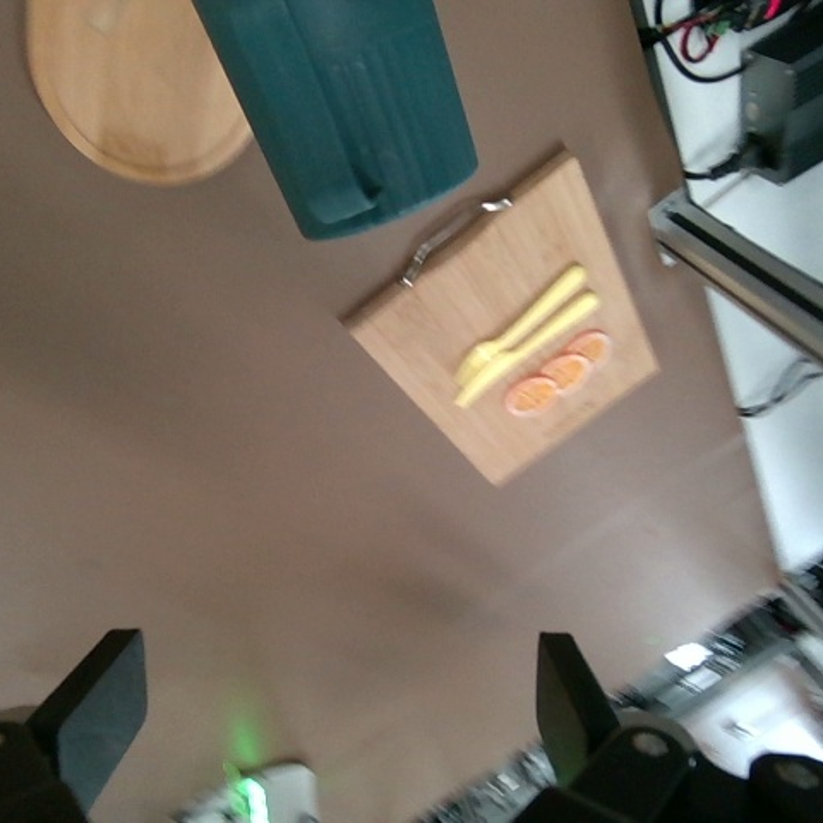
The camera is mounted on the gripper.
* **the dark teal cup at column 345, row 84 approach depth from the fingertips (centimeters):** 5.4
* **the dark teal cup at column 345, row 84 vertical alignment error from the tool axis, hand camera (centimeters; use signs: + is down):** -16.1
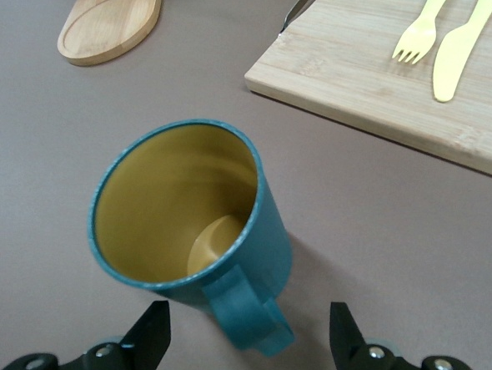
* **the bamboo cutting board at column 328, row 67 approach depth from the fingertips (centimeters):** 12.1
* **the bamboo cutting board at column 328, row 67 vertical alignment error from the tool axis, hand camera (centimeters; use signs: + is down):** -16.5
